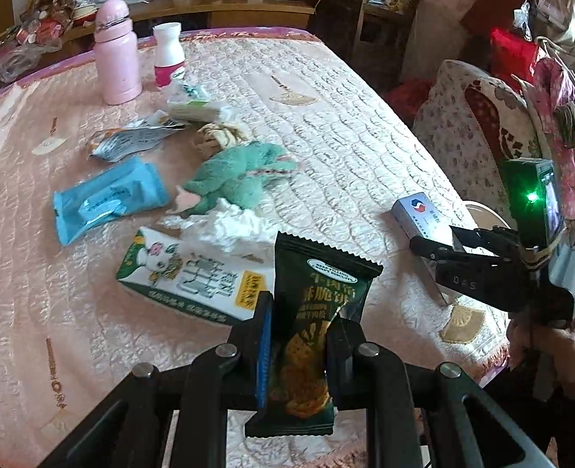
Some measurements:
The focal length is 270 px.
Range to the spot at <96, 211>?
I'd estimate 21 cm.
Which one is more in the foreground, the spot at <286, 374> or the spot at <417, 247>?
The spot at <286, 374>.
Answer this for the image: the spot at <366, 284> closer to the camera than the spot at <123, 139>?
yes
i need the depth for the spot at <436, 198>
It's about 32 cm away.
From this vantage point, how far off is the spot at <302, 375>?
Approximately 9 cm.
